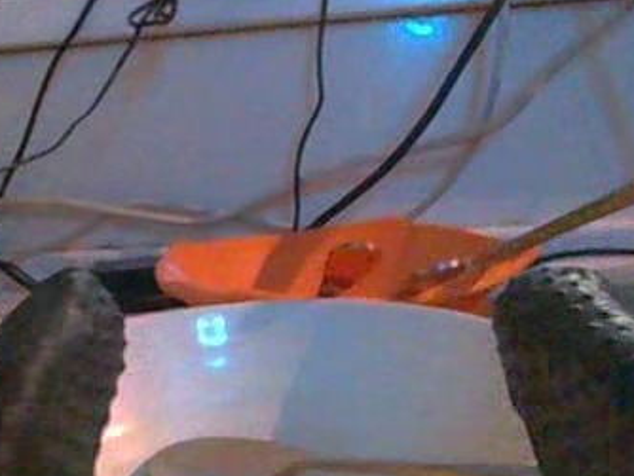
the camera and the spot at pixel <278, 264> less than 70 cm apart?
Answer:
Yes
Compute the depth of the spot at pixel <261, 198> in camera coordinates. In centimeters, please. Number only.
Answer:
57.8
the depth at the spot at pixel <283, 402>? In centimeters, please. Number only.
Answer:
24.7
From where this photo was taken, how far away is the spot at pixel <540, 25>? In centimeters, please. Number only.
Answer:
55.6
If I'm looking through this camera, how far away is the spot at pixel <14, 349>? In centimeters, please. Number only.
Answer:
7.9
